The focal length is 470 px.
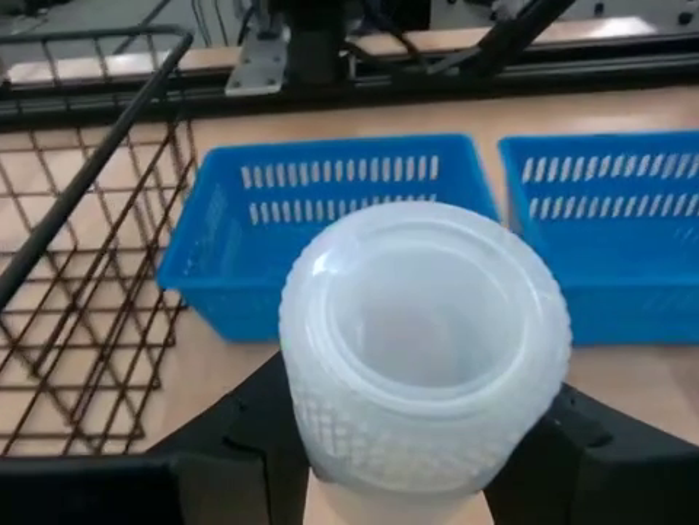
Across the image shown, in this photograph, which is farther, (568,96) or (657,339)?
(568,96)

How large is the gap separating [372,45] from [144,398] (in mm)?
406

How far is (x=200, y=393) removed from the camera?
225 mm

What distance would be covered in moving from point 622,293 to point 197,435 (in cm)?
18.2

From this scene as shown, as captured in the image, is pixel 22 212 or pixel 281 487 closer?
pixel 281 487

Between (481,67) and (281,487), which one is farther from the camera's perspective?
(481,67)

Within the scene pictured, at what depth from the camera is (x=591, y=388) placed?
0.700ft

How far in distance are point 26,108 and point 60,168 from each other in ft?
0.35

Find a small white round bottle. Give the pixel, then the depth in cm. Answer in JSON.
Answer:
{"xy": [423, 336], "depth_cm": 6.6}

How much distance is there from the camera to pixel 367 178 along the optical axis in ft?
0.94

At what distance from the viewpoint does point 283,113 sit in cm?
42.6

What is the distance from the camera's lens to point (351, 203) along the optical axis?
297 millimetres

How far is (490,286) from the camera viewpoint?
62mm

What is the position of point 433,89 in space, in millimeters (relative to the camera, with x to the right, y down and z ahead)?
(74, -152, 418)

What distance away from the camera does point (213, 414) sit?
67mm

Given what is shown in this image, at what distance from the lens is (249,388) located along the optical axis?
76 millimetres

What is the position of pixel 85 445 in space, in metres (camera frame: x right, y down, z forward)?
(-0.118, 0.082, 0.206)

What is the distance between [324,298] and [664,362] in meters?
0.22
